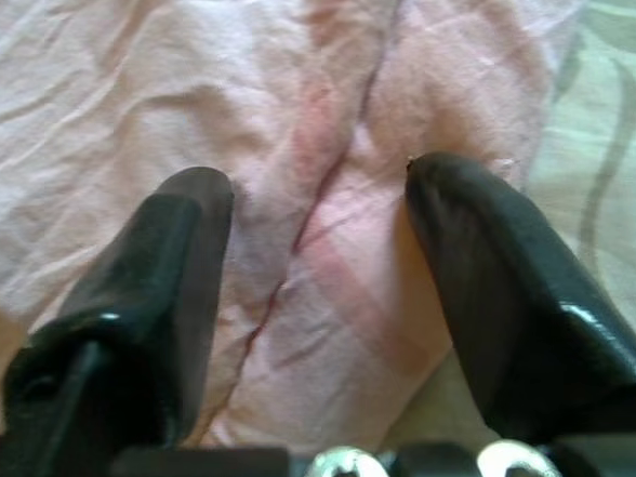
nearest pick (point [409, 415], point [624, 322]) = point [624, 322]
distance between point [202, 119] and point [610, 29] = 106 mm
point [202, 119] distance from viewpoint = 103 mm
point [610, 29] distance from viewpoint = 110 mm
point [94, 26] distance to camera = 108 mm
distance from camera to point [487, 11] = 98 mm
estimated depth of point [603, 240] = 100 mm
